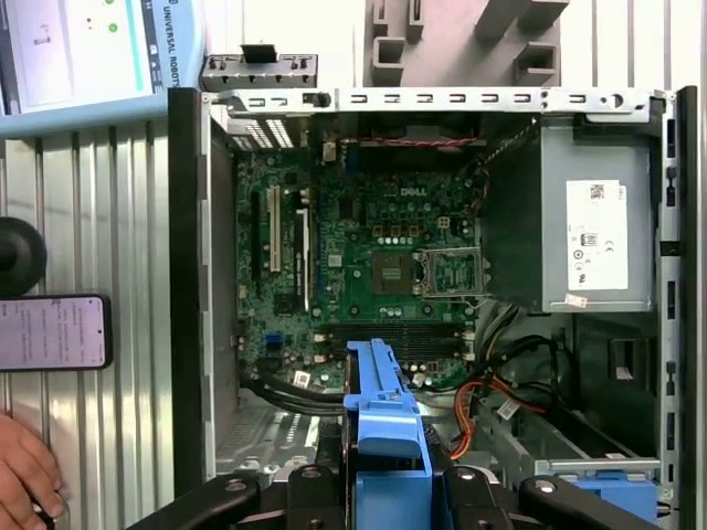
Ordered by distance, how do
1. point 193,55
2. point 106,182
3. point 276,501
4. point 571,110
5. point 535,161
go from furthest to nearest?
point 106,182 → point 193,55 → point 535,161 → point 571,110 → point 276,501

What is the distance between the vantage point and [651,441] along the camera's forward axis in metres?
0.315

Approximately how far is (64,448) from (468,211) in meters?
0.498

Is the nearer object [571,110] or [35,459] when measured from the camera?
[571,110]

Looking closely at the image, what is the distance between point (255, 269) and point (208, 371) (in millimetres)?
159

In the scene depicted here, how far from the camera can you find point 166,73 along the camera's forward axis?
0.422 metres

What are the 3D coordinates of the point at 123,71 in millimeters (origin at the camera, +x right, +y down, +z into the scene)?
(-229, -197, 429)

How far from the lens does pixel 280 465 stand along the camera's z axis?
1.010 feet

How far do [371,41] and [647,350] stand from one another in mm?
377

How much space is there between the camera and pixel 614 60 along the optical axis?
0.464m

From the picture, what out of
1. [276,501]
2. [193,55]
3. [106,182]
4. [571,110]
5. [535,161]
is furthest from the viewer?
[106,182]

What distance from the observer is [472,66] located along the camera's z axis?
1.498 feet

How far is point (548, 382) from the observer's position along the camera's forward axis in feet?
1.504

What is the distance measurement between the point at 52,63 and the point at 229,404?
0.385 meters

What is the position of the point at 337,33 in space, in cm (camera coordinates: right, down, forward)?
(-1.7, -25.1, 46.1)

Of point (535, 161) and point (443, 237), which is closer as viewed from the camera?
point (535, 161)

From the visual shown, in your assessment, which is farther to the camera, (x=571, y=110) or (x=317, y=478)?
(x=571, y=110)

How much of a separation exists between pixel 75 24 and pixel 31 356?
1.117 ft

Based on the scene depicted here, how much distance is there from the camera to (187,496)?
0.321ft

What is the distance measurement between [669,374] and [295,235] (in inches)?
11.79

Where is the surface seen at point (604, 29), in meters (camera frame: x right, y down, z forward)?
(0.270, -0.259, 0.464)

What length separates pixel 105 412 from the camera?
0.464 metres

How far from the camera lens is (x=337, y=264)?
0.446 m
